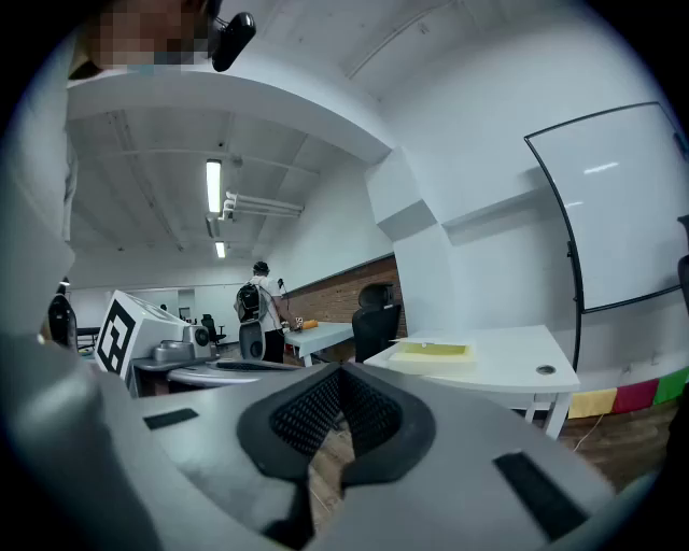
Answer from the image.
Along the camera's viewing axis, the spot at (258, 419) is 0.05 meters out.
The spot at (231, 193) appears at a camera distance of 2.02 meters.
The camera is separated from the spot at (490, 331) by 0.69 meters.
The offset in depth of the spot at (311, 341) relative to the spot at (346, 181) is -0.46 meters.
